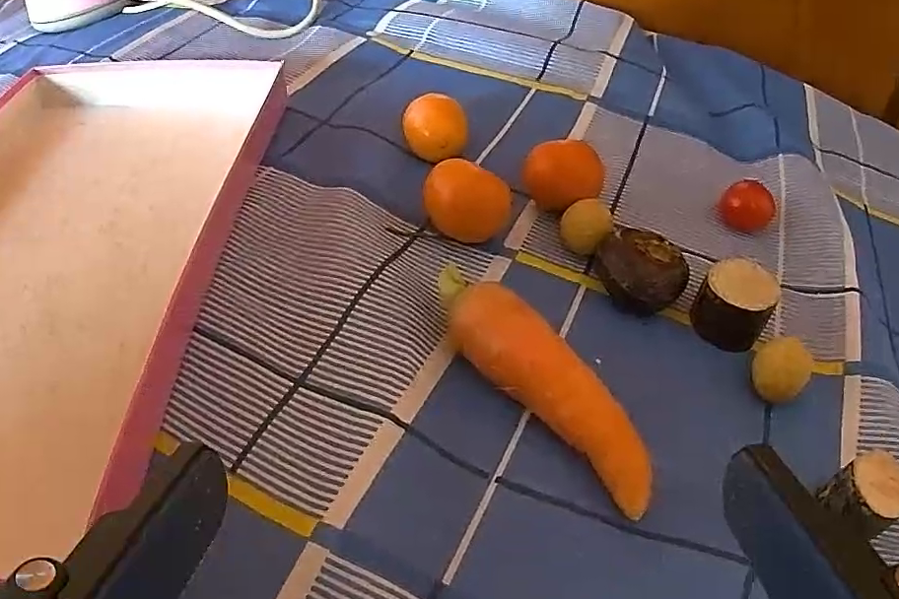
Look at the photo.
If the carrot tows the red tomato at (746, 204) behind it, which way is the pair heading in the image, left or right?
left
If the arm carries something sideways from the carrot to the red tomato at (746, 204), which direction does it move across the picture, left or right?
right
